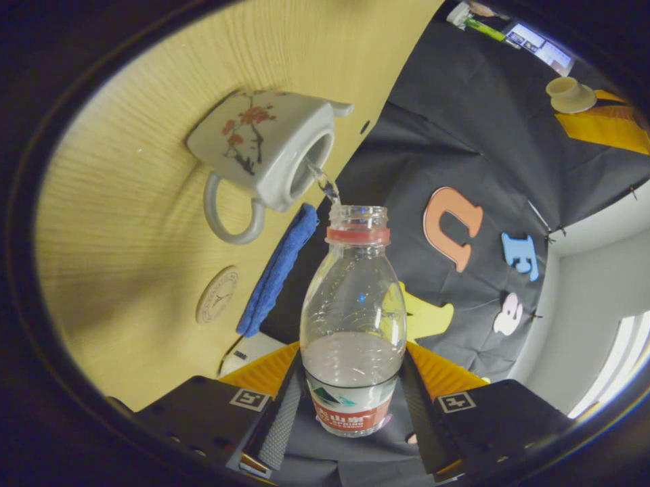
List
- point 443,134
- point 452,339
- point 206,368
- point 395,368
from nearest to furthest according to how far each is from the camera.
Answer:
point 395,368, point 206,368, point 452,339, point 443,134

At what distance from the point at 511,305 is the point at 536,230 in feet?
2.191

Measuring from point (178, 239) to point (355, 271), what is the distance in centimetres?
16.2

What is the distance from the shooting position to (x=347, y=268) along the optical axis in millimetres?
109

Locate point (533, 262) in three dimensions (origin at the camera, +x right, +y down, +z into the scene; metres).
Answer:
(1.302, 0.127, 0.893)

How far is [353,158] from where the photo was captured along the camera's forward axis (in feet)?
2.603

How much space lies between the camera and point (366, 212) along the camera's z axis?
4.28 inches

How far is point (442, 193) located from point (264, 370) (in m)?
0.968

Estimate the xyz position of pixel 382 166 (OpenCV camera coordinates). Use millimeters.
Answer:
(221, -357, 805)

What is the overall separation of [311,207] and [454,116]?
81.1cm

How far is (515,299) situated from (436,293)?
2.015ft

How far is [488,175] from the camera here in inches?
34.96

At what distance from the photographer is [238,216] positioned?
24.6 cm

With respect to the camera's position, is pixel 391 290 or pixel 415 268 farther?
pixel 415 268

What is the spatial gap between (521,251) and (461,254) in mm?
554

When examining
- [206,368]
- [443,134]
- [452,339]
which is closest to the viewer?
[206,368]

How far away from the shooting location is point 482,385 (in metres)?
0.061

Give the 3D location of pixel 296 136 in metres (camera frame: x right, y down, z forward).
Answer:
(-0.019, -0.073, 0.116)

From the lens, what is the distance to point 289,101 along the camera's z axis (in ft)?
0.379

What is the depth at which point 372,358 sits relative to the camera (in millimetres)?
98

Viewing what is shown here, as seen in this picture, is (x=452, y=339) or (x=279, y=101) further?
(x=452, y=339)

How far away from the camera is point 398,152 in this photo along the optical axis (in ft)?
2.718
